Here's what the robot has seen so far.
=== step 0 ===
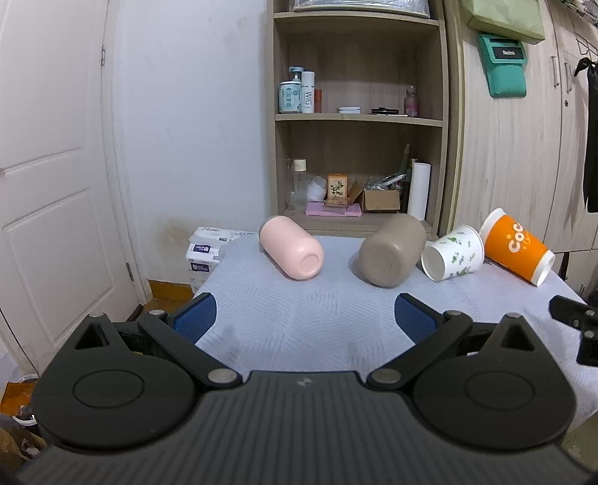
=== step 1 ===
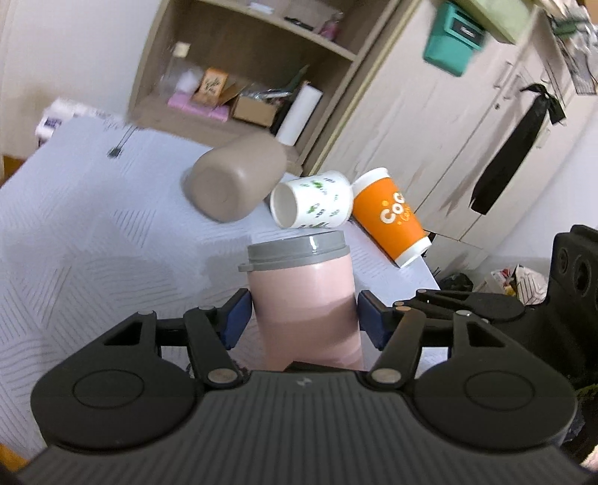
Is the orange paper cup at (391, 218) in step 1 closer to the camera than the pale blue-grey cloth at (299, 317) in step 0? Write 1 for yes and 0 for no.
0

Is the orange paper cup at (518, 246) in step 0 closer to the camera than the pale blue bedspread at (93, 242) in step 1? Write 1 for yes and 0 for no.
0

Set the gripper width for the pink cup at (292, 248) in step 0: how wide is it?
roughly 61 millimetres

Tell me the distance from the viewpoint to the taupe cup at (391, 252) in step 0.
roughly 322 millimetres

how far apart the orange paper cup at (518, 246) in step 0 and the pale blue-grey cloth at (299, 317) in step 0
roughly 346 millimetres

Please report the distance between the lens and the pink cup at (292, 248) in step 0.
roughly 352 millimetres

